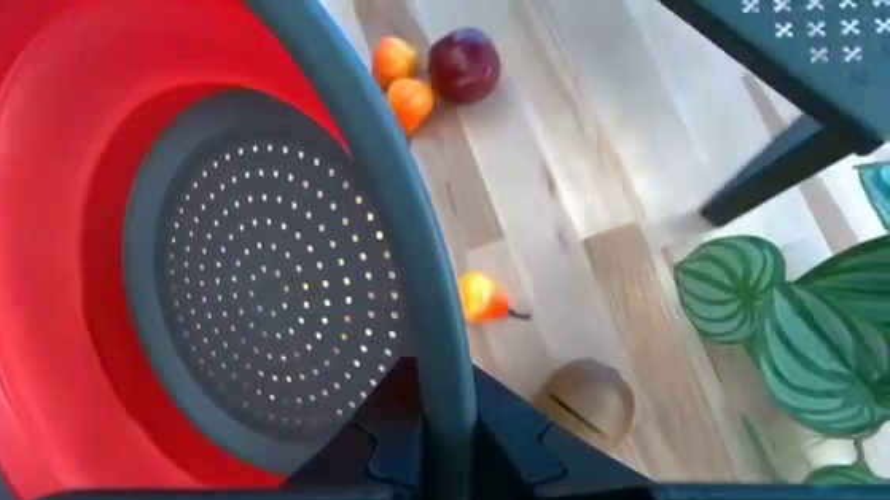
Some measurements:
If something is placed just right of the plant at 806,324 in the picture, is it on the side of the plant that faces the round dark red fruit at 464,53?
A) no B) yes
A
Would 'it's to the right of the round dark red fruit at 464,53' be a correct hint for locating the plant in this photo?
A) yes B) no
A
